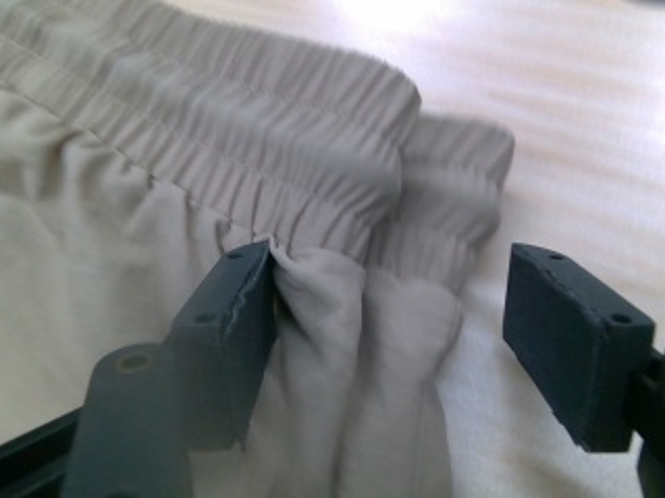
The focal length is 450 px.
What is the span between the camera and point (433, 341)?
0.094 metres

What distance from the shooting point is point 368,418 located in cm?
8.9

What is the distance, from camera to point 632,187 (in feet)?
0.420

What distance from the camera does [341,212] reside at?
0.356 ft

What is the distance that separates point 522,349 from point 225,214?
84 mm

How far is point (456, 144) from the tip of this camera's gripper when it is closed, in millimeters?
40

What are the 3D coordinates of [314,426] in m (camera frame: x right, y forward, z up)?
(-0.003, 0.089, -0.035)

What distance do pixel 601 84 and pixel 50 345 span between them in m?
0.186

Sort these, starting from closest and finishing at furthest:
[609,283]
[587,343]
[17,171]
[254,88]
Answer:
[587,343] < [609,283] < [254,88] < [17,171]

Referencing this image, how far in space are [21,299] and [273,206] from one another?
0.257 ft

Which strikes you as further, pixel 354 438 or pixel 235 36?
pixel 235 36

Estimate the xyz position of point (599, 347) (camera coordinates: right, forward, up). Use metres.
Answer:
(0.039, 0.065, -0.015)

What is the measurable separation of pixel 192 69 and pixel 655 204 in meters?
0.151

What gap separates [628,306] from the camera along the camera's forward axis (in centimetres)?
6.7

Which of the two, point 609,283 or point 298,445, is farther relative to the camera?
point 609,283

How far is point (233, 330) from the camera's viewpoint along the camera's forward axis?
7.3 cm

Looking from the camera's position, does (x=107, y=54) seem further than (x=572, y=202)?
Yes

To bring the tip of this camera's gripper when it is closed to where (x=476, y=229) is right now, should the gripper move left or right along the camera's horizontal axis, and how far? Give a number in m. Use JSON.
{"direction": "right", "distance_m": 0.021}

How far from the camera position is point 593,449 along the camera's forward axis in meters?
0.069

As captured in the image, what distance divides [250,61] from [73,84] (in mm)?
76

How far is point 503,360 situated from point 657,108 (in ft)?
0.330

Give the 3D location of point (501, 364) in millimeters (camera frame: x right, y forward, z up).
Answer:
(42, 110, -29)

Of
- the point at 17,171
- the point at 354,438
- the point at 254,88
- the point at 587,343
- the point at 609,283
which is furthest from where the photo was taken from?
the point at 17,171

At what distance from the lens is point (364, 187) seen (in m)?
0.105

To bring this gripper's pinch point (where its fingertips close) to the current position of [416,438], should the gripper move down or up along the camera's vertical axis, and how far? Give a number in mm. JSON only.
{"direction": "down", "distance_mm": 30}

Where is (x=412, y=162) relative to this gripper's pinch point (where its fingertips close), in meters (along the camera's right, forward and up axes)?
(0.008, 0.007, 0.029)

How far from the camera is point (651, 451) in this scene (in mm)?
62
